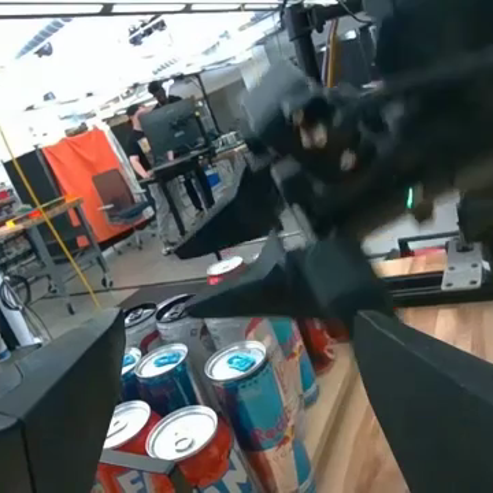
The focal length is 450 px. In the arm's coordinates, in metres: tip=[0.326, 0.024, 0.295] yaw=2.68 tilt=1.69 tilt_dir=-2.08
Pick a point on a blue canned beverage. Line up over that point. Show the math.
Blue canned beverage: pixel (163, 371)
Where the gripper would land: below the picture
Offset right in the picture ≈ -0.084 m
Offset up in the picture ≈ 0.244 m
Picture right, in the arm's axes = (cos(yaw), sin(yaw)) = (cos(2.68), sin(2.68)) = (-0.895, 0.445)
Picture up, in the arm's axes = (-sin(yaw), cos(yaw)) = (-0.445, -0.895)
Move = offset right × picture right + offset up × picture up = -0.084 × (-0.895, 0.445) + 0.244 × (-0.445, -0.895) = (-0.033, -0.256) m
New position = tip + move = (0.326, 0.024) + (-0.033, -0.256) = (0.293, -0.232) m
Length of the move = √((-0.033)² + (-0.256)²) = 0.258 m
Lined up before the move (within 0.02 m)? 0.258 ≥ 0.02, so no
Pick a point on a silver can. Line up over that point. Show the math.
Silver can: pixel (143, 334)
Where the gripper would land: below the picture
Offset right in the picture ≈ -0.109 m
Offset up in the picture ≈ 0.316 m
Picture right, in the arm's axes = (cos(yaw), sin(yaw)) = (cos(2.68), sin(2.68)) = (-0.895, 0.445)
Picture up, in the arm's axes = (-sin(yaw), cos(yaw)) = (-0.445, -0.895)
Move = offset right × picture right + offset up × picture up = -0.109 × (-0.895, 0.445) + 0.316 × (-0.445, -0.895) = (-0.043, -0.331) m
New position = tip + move = (0.326, 0.024) + (-0.043, -0.331) = (0.283, -0.307) m
Length of the move = √((-0.043)² + (-0.331)²) = 0.334 m
Lined up before the move (within 0.02 m)? 0.334 ≥ 0.02, so no
